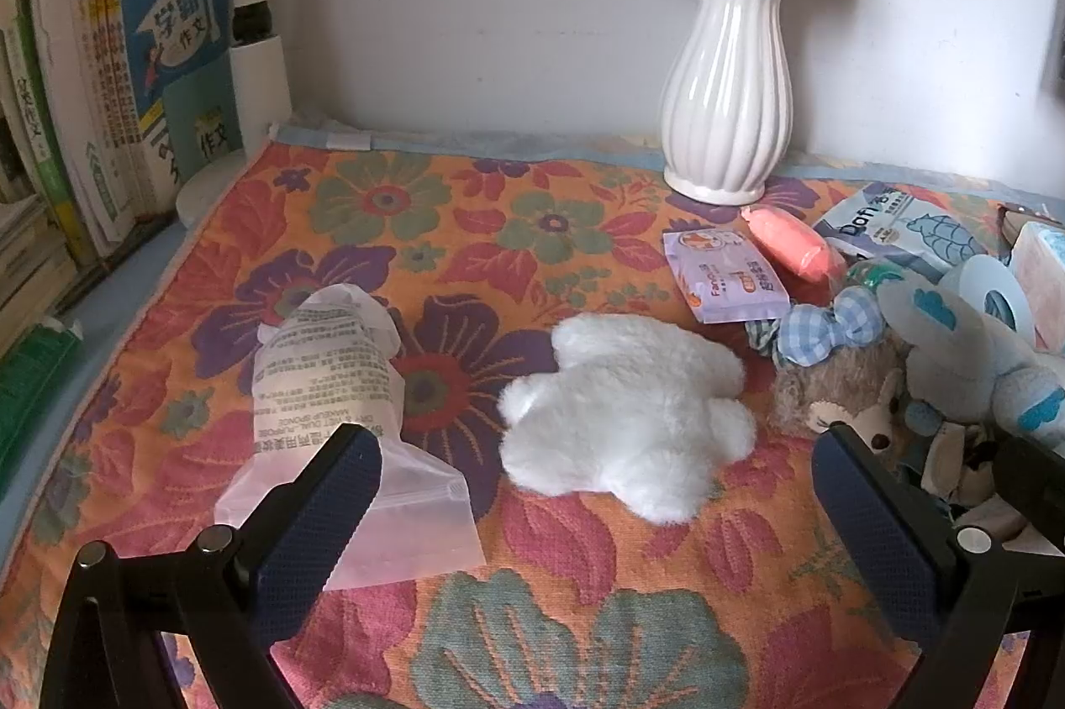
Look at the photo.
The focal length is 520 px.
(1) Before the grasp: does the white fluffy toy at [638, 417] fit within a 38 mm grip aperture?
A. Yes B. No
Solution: B. No
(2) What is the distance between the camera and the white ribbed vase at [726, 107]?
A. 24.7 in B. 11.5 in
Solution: B. 11.5 in
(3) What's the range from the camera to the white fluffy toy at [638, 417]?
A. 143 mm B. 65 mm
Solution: A. 143 mm
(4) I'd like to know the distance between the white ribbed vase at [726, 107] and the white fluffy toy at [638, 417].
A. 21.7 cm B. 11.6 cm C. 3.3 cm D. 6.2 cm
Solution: A. 21.7 cm
